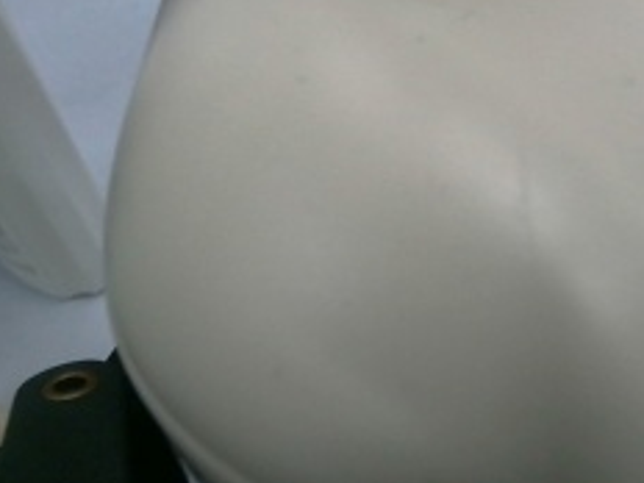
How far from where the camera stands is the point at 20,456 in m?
0.064

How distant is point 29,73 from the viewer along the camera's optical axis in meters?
0.226

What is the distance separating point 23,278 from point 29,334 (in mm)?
28

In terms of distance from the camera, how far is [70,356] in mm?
298

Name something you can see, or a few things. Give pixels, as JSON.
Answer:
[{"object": "cream pump bottle", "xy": [470, 237]}]

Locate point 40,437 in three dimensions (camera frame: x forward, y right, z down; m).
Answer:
(0.067, -0.030, 0.021)

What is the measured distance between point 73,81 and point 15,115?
20.6 cm

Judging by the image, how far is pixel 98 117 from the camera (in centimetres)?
39.5

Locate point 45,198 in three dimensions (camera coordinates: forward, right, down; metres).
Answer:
(0.260, -0.117, -0.018)

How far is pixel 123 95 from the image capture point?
407 mm

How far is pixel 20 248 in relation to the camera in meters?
0.280

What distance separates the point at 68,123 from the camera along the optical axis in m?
0.393

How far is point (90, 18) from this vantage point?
0.458m
